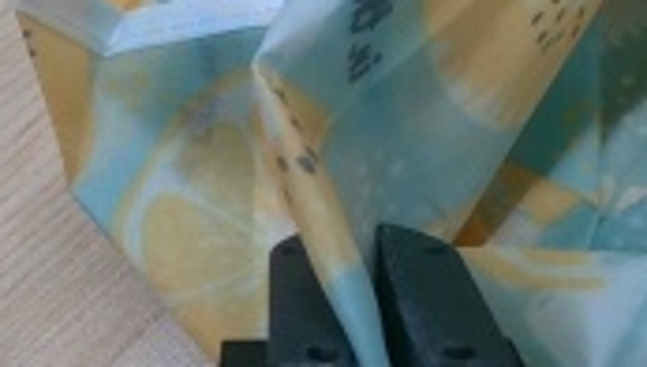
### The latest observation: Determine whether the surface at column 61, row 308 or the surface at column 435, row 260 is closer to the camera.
surface at column 435, row 260

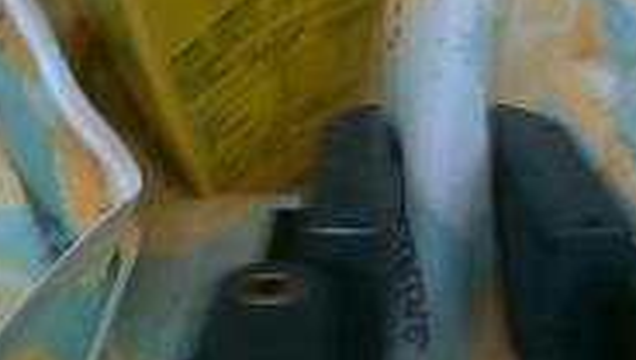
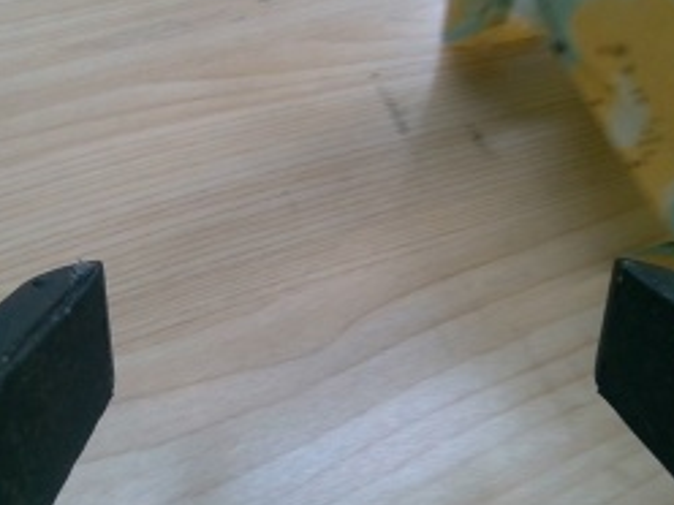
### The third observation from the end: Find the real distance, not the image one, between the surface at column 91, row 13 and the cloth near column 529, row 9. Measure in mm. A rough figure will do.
61

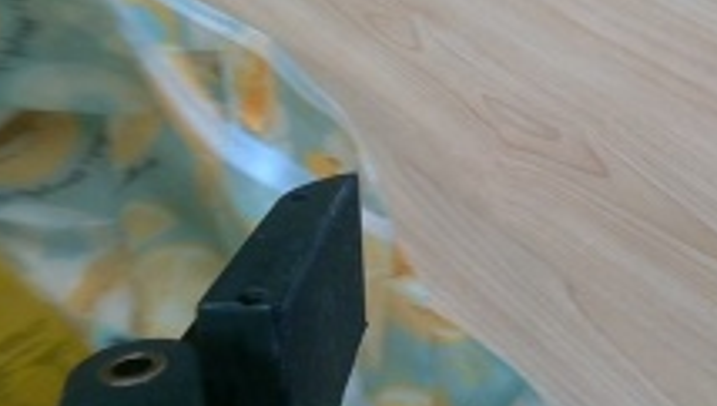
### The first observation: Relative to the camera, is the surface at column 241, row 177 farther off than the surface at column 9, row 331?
no

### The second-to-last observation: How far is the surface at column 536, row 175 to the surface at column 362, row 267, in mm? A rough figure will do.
62

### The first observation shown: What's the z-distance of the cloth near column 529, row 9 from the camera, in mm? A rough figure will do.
114

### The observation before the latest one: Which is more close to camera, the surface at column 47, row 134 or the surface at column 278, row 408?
surface at column 278, row 408

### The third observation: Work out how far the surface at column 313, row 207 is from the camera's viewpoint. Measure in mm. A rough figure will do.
172

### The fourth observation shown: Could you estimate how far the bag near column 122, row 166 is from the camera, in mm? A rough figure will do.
265

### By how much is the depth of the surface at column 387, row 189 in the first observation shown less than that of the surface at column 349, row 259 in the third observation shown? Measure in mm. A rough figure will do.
64

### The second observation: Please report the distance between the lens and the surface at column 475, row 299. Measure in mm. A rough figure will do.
90

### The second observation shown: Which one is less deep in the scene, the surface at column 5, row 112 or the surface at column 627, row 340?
surface at column 627, row 340

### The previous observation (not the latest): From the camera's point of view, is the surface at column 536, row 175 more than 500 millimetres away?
no

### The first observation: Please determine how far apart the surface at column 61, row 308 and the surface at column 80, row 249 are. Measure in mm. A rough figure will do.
10

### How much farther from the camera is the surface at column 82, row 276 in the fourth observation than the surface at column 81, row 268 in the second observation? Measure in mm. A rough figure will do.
150

